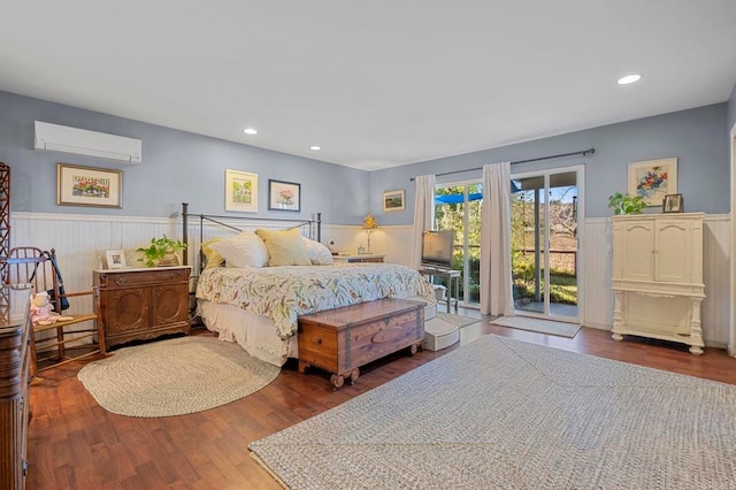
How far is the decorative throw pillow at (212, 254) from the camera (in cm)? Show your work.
Opposite edges: (209, 240), (214, 267)
True size ≈ 34.0 cm
Size in the image = √((214 − 209)² + (267 − 240)²) = 27 px
Focal length ≈ 340 px
Depth = focal length × true size ÷ size in the image = 340 × 34.0 ÷ 27 = 428.1 cm
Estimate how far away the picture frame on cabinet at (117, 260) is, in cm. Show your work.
Opposite edges: (105, 259), (126, 259)
True size ≈ 21.4 cm
Size in the image = 126 − 105 = 21 px
Depth = focal length × true size ÷ size in the image = 340 × 21.4 ÷ 21 = 346.5 cm
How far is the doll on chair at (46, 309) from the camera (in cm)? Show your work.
Opposite edges: (32, 317), (73, 317)
True size ≈ 34.1 cm
Size in the image = 73 − 32 = 41 px
Depth = focal length × true size ÷ size in the image = 340 × 34.1 ÷ 41 = 282.8 cm
